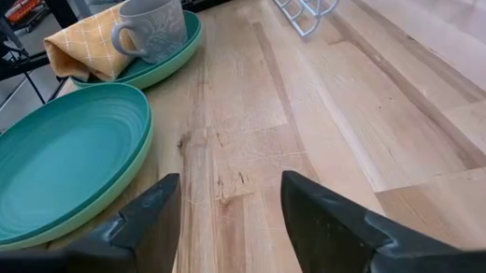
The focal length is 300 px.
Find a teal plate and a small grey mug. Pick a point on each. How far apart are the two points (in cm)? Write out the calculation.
Teal plate: at (53, 163), depth ≈ 42.2 cm
Small grey mug: at (150, 13), depth ≈ 43.8 cm
Difference in the image plane ≈ 25.4 cm
Depth difference = 43.8 − 42.2 = 1.6 cm
Distance = √(difference in the image plane² + depth difference²) = √(25.4² + 1.6²) = 25.5 cm
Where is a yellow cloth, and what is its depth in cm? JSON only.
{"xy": [82, 52], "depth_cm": 49.3}
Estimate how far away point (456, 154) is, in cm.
25.0
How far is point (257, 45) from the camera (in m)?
0.494
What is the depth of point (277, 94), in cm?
38.4
